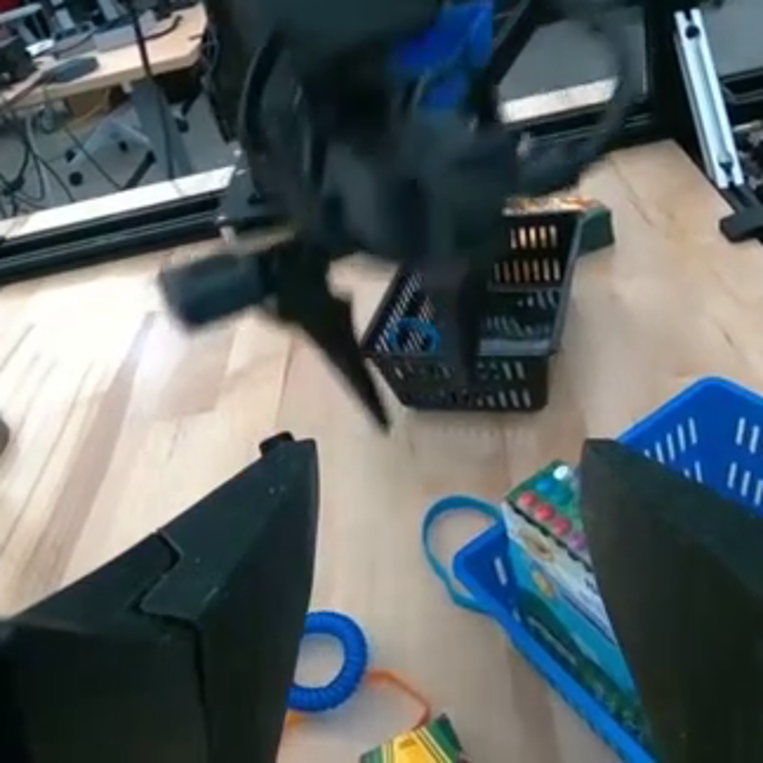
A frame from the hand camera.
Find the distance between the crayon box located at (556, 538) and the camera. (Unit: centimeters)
The camera is 24.1 cm from the crayon box located at (556, 538).
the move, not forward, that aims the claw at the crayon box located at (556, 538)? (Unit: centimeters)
4.4 cm right and 8.4 cm down, then it's aligned.
